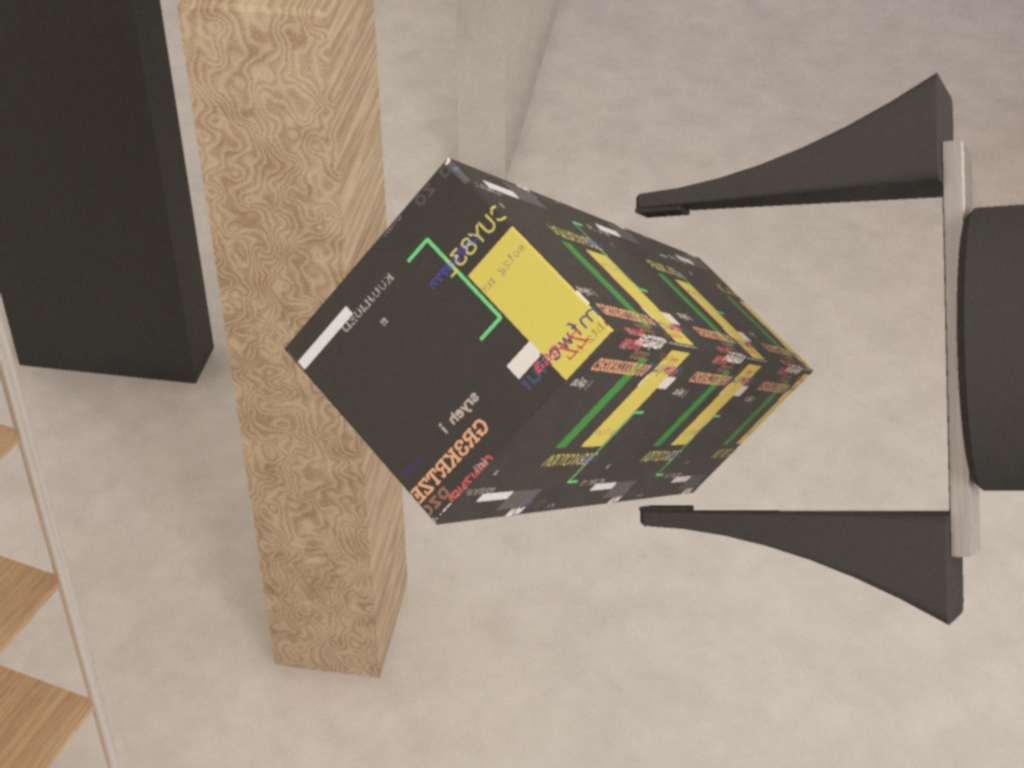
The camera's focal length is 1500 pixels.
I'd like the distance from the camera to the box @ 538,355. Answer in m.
Approximately 0.35m.
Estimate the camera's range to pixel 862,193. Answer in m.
Approximately 0.43m.
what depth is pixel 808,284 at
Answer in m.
I'd say 2.34m.
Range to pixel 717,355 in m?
It's about 0.43m away.
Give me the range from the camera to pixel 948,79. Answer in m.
Its depth is about 2.86m.
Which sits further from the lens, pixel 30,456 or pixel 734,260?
pixel 734,260
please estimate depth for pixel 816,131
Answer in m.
2.71m from the camera.
